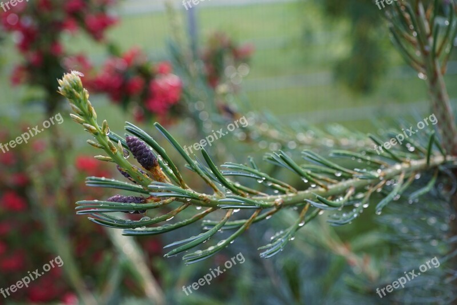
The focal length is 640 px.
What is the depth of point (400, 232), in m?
0.282
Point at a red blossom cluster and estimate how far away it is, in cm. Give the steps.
Location: (134, 83)
Edges: (65, 59), (180, 100)
Apparent span = √((180 − 65)² + (100 − 59)²) = 122 px
Physical span ≈ 11.8 cm
Distance = focal length × physical span / apparent span = 640 × 11.8 / 122 = 61.9 cm
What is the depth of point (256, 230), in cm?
35.1
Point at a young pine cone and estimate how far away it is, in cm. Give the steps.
Location: (128, 201)
Edges: (109, 197), (145, 210)
Apparent span = √((145 − 109)² + (210 − 197)²) = 38 px
Physical span ≈ 1.3 cm
Distance = focal length × physical span / apparent span = 640 × 1.3 / 38 = 21.9 cm
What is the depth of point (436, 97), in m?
0.267
